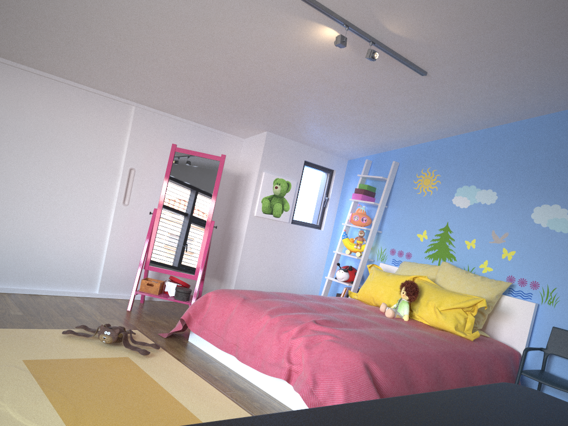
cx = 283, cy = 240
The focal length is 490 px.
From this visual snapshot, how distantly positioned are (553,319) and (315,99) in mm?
2544

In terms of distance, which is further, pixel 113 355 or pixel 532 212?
pixel 532 212

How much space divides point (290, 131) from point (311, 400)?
299cm

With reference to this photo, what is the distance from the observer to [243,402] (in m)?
2.72

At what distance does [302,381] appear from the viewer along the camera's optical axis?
2542 mm

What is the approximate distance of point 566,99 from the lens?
3.73 metres

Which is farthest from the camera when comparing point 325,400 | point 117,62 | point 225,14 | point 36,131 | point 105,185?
point 105,185

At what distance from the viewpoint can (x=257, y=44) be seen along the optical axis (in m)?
3.20

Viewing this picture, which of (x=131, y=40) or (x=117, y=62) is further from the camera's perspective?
(x=117, y=62)

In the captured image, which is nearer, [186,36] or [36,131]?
[186,36]

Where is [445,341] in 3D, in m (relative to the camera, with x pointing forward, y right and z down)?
(3.34, 1.10, 0.69)

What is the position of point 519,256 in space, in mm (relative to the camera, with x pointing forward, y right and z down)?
(4045, 1939, 136)

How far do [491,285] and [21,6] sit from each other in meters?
3.83

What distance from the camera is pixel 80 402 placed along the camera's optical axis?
2288 millimetres

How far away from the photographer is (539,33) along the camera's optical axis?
289cm

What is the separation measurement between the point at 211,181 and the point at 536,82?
8.72ft

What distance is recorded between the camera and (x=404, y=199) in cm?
496

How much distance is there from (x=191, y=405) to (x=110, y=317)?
1.60 metres

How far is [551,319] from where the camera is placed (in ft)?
12.5

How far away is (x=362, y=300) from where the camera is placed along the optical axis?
434cm

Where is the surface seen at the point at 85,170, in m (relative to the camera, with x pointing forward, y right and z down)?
(4.16, -1.68, -0.59)

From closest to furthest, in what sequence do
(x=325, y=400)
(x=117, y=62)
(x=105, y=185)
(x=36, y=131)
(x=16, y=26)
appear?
(x=325, y=400), (x=16, y=26), (x=117, y=62), (x=36, y=131), (x=105, y=185)

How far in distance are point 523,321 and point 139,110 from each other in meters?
3.67
